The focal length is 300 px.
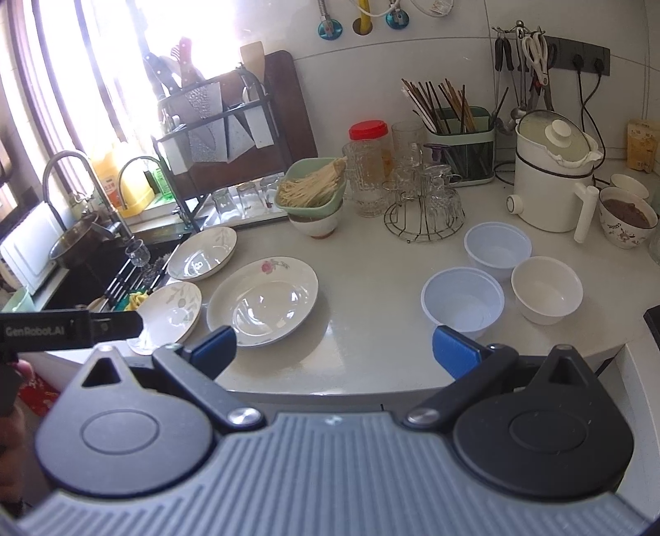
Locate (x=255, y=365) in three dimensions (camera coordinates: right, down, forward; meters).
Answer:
(-0.118, 0.171, 0.426)

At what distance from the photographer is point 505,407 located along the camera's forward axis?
52 millimetres

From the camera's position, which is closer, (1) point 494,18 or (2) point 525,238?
(2) point 525,238

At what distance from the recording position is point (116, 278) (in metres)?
0.758

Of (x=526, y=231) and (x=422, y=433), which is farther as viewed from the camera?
(x=526, y=231)

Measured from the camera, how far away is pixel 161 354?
77 millimetres

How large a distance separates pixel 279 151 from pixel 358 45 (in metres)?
0.320

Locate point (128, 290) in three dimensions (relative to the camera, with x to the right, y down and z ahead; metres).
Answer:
(-0.646, 0.121, 0.796)

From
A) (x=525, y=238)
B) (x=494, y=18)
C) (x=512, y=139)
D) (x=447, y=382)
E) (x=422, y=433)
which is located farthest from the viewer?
(x=512, y=139)

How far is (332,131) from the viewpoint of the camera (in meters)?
0.730

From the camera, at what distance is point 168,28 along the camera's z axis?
61.3 centimetres

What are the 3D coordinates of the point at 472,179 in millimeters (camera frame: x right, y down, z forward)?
(334, -178, 669)

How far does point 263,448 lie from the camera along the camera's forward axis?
0.045 meters

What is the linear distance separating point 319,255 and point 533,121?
0.516 m

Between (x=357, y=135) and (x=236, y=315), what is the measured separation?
1.518 feet

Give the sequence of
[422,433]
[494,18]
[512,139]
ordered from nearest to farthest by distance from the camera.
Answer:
[422,433] < [494,18] < [512,139]

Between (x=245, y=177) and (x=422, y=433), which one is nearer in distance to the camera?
(x=422, y=433)

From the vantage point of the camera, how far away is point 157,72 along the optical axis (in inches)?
18.93

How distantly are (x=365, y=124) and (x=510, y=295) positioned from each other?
493 millimetres

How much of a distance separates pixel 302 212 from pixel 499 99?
1.861 feet

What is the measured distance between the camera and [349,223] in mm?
661

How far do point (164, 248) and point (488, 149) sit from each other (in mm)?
931

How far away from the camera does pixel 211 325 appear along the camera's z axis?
0.466 meters
